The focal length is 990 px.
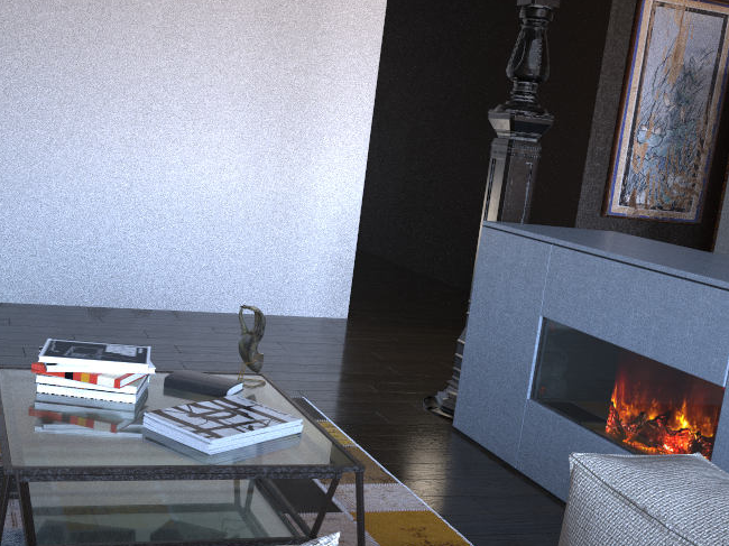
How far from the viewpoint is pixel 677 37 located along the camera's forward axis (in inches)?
258

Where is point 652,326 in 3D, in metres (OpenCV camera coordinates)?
(0.83, 0.16, 2.95)

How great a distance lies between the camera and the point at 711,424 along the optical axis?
8.96 ft

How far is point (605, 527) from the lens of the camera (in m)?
1.50

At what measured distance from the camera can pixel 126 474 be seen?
6.49ft

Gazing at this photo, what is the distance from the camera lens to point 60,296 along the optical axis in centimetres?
538

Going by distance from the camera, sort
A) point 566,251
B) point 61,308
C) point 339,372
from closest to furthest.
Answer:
point 566,251, point 339,372, point 61,308

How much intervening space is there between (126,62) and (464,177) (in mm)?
3386

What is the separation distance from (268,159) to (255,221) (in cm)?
36

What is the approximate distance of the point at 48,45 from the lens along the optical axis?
514 centimetres

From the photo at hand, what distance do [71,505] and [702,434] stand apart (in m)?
1.68

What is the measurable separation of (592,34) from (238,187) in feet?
8.40

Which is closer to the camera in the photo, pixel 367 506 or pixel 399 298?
pixel 367 506

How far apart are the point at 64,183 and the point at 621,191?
3.53m

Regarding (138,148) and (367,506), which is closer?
(367,506)

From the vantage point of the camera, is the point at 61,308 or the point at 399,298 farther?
the point at 399,298

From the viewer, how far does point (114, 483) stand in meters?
2.41

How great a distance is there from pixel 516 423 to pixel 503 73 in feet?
14.7

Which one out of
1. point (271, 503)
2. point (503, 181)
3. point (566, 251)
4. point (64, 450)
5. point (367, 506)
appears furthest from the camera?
point (503, 181)

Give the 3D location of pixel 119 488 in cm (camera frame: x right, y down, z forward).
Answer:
(-60, 53, 239)

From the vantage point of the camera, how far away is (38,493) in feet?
7.50

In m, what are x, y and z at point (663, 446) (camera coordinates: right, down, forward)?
(0.85, 0.50, 2.90)

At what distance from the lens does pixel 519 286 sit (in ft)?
11.8
